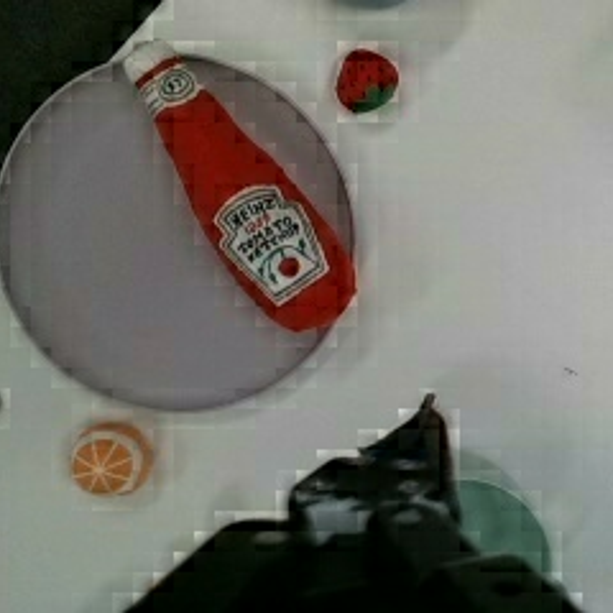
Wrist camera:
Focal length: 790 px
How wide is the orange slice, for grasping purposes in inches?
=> About 2.2 inches.
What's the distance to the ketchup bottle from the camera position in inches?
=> The ketchup bottle sits about 20.3 inches away.
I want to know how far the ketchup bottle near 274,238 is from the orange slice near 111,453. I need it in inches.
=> It comes to 7.9 inches.
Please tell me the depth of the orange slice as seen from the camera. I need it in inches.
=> The depth is 22.2 inches.
